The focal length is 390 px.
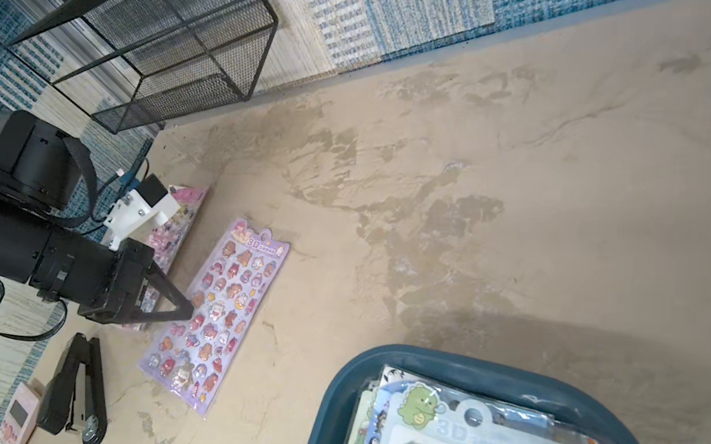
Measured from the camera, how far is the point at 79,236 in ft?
1.032

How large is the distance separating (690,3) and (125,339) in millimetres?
646

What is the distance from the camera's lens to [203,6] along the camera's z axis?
21.55 inches

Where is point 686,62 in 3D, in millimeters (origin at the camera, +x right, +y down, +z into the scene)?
(237, -106, 366)

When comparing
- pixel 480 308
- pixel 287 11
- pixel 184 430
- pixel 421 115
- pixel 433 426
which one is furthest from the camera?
pixel 287 11

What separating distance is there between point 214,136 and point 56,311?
1.362 ft

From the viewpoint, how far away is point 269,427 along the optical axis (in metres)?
0.329

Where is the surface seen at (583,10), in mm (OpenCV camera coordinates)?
(207, -182, 450)

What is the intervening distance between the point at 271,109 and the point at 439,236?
348mm

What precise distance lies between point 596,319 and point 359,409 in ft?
0.534

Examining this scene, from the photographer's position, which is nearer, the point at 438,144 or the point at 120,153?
the point at 438,144

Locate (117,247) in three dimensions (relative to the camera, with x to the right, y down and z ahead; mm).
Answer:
(-247, 23, 368)

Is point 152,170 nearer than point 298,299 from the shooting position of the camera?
No

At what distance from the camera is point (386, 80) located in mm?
511

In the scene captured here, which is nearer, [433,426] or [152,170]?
[433,426]

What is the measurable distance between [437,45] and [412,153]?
170 mm

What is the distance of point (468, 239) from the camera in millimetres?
355

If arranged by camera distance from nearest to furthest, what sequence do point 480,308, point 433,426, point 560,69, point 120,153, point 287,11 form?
point 433,426
point 480,308
point 560,69
point 287,11
point 120,153

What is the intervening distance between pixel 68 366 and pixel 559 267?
528 millimetres

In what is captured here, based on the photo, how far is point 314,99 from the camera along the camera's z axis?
1.833 ft

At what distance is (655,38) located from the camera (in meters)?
0.388

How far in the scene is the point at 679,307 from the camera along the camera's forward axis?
27.7 cm

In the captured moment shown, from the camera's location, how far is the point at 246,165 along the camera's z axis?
0.554m
